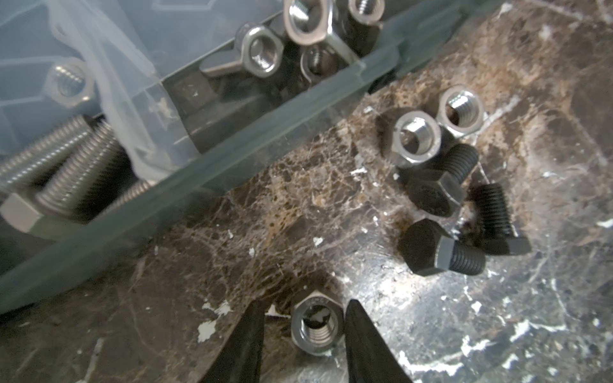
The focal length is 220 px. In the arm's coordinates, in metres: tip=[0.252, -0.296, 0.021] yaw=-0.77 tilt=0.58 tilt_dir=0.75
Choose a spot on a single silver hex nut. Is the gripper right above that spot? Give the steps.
Single silver hex nut: at (315, 326)
Spot straight below the gripper: (302, 313)
Offset right in the picture ≈ 0.006 m
Offset up in the picture ≈ -0.009 m
Picture right, in the arm's axes = (cos(yaw), sin(yaw)) = (cos(-0.77), sin(-0.77)) = (0.718, -0.696)
Picture up, in the arm's axes = (-sin(yaw), cos(yaw)) = (0.696, 0.718)
Move = offset right · picture right + offset up · picture up = 0.006 · (0.718, -0.696) + (-0.009) · (0.696, 0.718) = (-0.002, -0.011) m
Goal = tip + move = (0.252, -0.296) + (-0.002, -0.011) = (0.250, -0.307) m
Distance to move = √((-0.002)² + (-0.011)²) = 0.011 m
Lined up (within 0.02 m)? 0.011 < 0.02, so yes
